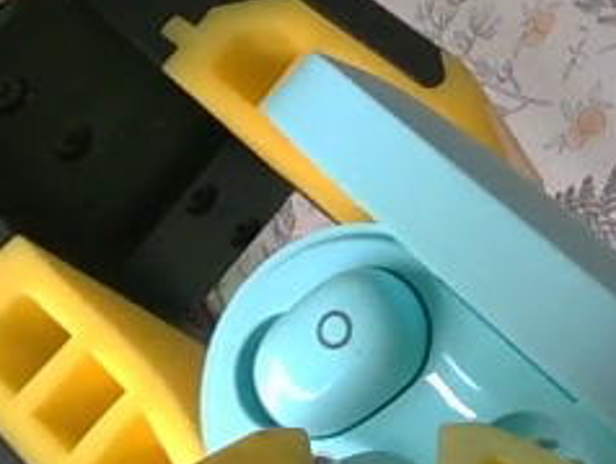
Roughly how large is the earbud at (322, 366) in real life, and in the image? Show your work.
Physical size ~ 2.2 cm
Opposite edges: (264, 410), (416, 296)
Size in pixels = sqrt((416 - 264)**2 + (410 - 296)**2) = 190 px
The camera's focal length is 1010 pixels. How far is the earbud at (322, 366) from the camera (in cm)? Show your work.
Distance = focal length * physical size / size in pixels = 1010 * 2.2 / 190 = 11.7 cm
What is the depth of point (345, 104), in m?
0.09
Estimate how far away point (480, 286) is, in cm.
8.1
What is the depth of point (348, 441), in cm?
11.3
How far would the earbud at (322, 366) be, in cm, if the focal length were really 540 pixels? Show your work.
Distance = focal length * physical size / size in pixels = 540 * 2.2 / 190 = 6.3 cm
